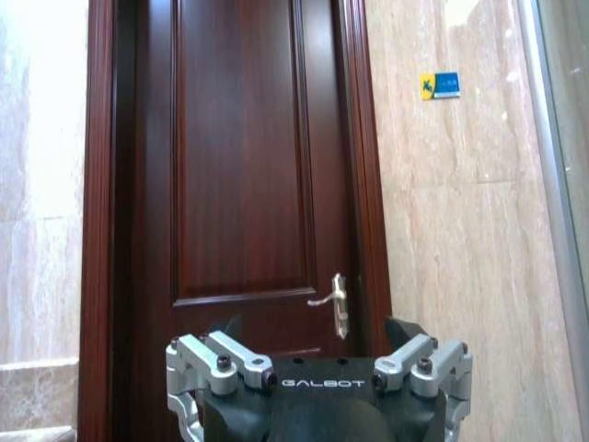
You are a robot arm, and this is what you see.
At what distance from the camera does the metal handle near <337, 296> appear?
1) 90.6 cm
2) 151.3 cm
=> 1
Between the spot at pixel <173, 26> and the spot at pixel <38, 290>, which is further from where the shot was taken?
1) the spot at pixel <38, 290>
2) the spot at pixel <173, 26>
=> 2
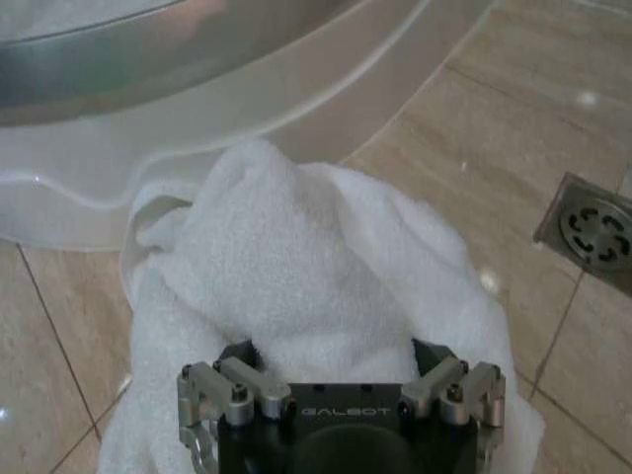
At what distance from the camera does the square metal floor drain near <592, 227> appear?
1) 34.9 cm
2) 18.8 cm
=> 1
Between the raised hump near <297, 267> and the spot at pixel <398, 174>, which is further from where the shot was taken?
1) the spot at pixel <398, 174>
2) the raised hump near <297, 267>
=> 1
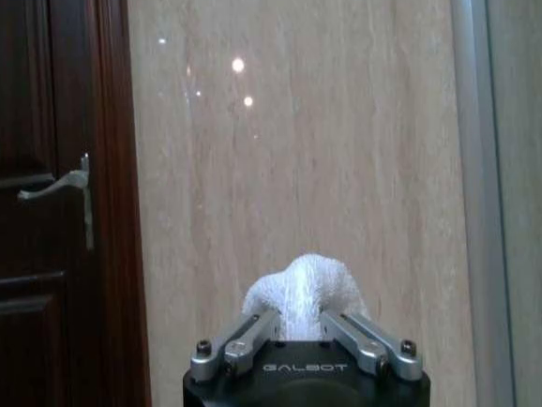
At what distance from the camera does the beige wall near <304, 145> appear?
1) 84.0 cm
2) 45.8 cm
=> 2
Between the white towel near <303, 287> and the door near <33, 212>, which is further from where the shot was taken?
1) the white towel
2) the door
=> 2
